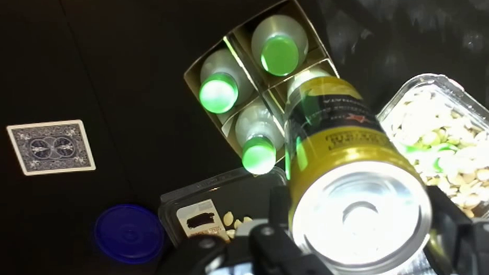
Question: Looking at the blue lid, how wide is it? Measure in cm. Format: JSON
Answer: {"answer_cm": 9}

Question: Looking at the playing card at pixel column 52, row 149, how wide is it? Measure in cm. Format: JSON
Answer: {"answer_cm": 9}

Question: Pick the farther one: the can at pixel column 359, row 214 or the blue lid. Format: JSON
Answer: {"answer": "blue lid"}

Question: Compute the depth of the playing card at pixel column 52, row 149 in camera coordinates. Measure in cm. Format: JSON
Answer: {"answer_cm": 47}

